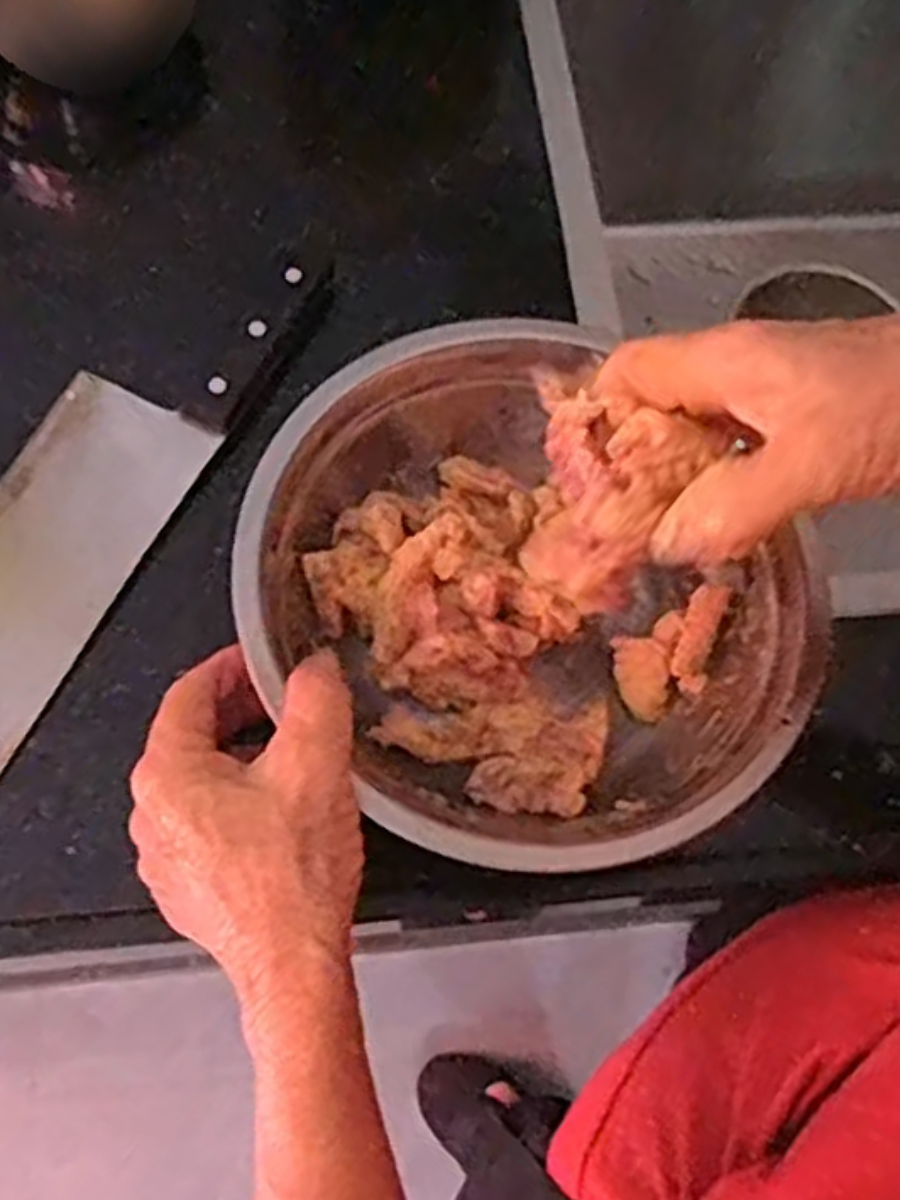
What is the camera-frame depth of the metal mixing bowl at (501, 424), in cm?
42.0
